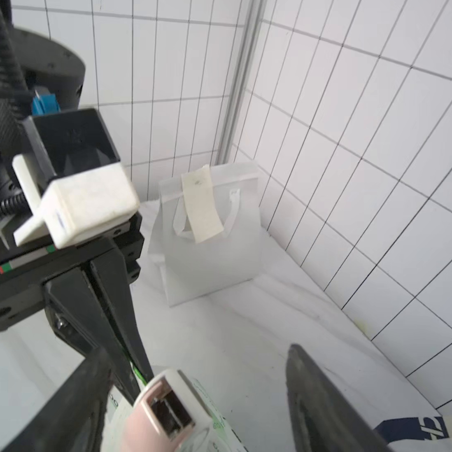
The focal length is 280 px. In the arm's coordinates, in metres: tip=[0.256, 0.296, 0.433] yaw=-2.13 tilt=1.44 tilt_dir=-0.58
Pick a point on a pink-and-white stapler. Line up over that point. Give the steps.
Pink-and-white stapler: pixel (166, 415)
Going straight down, the gripper lands at: (178, 420)
Error right in the image ≈ -0.005 m
Error up in the image ≈ 0.003 m
Image right, in the arm's axes = (cos(yaw), sin(yaw)) = (cos(-2.13), sin(-2.13)) = (-0.531, -0.848)
Image up, in the arm's axes = (-sin(yaw), cos(yaw)) = (0.848, -0.531)
Move = error right × image right + error up × image up = -0.005 × (-0.531, -0.848) + 0.003 × (0.848, -0.531) = (0.005, 0.003) m
Goal = tip + move = (0.256, 0.296) + (0.005, 0.003) = (0.261, 0.299) m
Length of the move = √(0.005² + 0.003²) = 0.006 m
Lined up before the move (within 0.02 m)? 0.006 < 0.02, so yes
